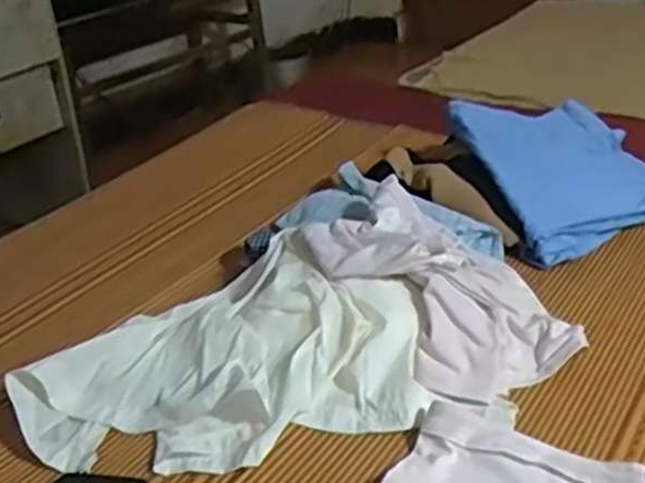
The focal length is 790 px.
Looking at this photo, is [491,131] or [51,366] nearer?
[51,366]

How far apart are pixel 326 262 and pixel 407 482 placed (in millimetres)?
240

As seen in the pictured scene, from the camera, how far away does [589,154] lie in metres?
1.05

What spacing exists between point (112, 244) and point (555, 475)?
2.191 feet

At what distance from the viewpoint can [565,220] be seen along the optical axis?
0.94m

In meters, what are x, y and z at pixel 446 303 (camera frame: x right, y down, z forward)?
(0.118, 0.059, 0.746)

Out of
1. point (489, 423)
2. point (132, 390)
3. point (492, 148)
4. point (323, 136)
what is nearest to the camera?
point (489, 423)

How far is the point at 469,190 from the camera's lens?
3.291 ft

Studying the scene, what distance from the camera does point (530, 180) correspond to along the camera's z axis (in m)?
0.98

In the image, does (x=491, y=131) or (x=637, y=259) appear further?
(x=491, y=131)

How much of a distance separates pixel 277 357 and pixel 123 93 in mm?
1791

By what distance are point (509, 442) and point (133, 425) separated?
0.33 metres

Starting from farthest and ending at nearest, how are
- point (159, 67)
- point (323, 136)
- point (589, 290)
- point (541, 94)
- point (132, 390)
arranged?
1. point (159, 67)
2. point (541, 94)
3. point (323, 136)
4. point (589, 290)
5. point (132, 390)

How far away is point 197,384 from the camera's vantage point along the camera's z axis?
0.72 metres

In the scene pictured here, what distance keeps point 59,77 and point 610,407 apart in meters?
1.40

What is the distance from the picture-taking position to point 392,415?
68.3 cm

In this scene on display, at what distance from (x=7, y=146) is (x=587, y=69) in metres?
1.27

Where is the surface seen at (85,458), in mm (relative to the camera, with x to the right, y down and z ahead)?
(-200, 183, 671)

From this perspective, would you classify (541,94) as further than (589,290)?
Yes

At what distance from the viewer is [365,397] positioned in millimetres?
696

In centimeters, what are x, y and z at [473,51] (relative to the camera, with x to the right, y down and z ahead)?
(34.7, -44.0, 180.4)

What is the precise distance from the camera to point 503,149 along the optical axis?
3.365 feet

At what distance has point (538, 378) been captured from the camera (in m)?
0.73
